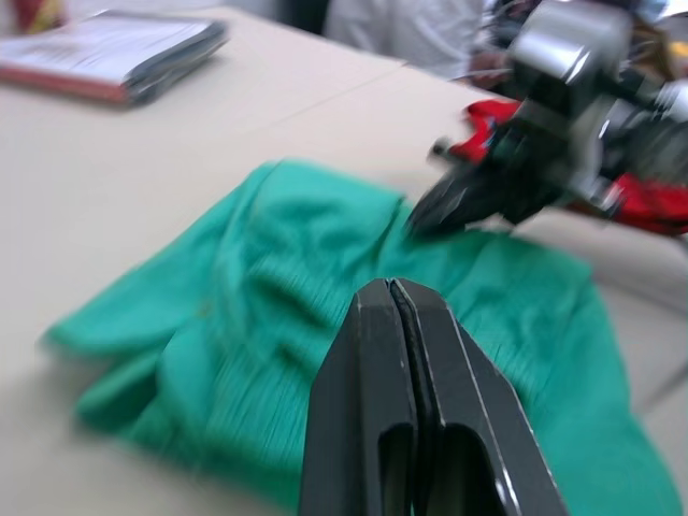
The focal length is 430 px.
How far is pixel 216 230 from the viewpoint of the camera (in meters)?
0.22

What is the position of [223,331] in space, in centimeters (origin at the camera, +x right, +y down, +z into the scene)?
(-4.5, 2.9, 15.9)

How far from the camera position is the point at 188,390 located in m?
0.14

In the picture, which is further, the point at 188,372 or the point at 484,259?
the point at 484,259

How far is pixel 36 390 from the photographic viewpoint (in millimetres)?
164

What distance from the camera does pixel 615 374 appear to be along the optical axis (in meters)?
0.19

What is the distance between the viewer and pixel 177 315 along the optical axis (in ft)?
0.58

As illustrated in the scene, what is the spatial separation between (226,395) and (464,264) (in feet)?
0.46

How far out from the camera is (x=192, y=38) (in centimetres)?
47.7

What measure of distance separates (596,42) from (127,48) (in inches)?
16.98

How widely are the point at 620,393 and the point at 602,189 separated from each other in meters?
0.10

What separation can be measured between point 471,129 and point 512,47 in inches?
12.72

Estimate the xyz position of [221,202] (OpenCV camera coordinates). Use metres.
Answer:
(-0.067, -0.030, 0.234)

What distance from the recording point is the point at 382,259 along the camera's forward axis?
215 mm

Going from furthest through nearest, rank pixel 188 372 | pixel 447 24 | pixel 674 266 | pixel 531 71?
pixel 447 24, pixel 674 266, pixel 531 71, pixel 188 372

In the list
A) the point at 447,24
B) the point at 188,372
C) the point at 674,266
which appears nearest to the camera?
the point at 188,372

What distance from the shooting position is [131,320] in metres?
0.17

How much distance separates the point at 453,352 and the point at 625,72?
0.737 feet

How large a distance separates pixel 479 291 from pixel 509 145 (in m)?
0.09

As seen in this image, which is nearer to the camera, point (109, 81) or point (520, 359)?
point (520, 359)

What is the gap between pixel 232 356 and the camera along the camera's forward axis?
0.496ft

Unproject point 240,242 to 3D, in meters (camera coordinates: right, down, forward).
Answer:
(-0.050, -0.007, 0.206)

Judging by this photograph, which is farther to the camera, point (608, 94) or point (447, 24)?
point (447, 24)
